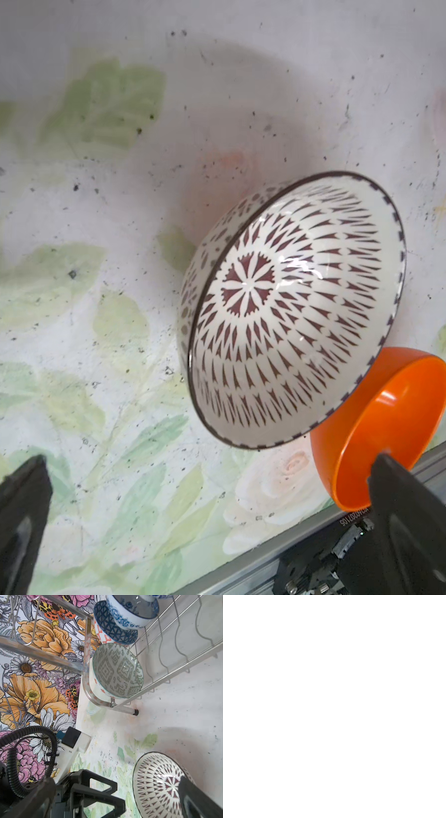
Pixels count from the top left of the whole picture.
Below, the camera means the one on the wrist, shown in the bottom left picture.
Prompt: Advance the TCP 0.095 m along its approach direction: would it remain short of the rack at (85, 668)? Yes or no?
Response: yes

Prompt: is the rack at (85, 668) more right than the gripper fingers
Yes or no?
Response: no

